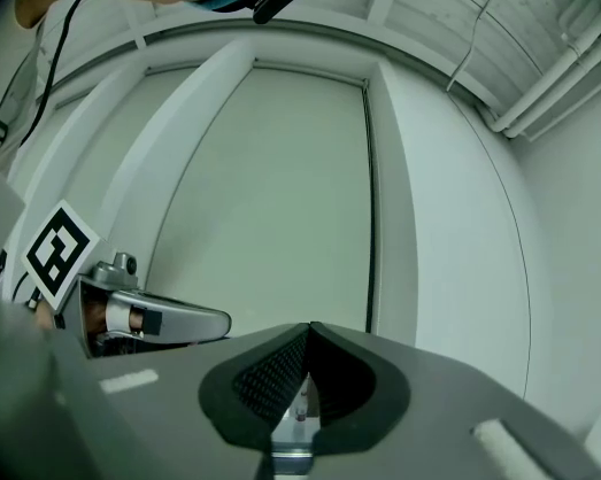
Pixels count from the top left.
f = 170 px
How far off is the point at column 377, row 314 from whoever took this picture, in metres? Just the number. 0.480
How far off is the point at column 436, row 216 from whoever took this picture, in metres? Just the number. 0.396
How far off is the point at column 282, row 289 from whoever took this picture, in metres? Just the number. 0.476
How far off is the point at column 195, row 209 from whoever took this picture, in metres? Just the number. 0.515
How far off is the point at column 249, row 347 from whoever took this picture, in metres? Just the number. 0.071
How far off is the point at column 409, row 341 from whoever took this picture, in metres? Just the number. 0.323
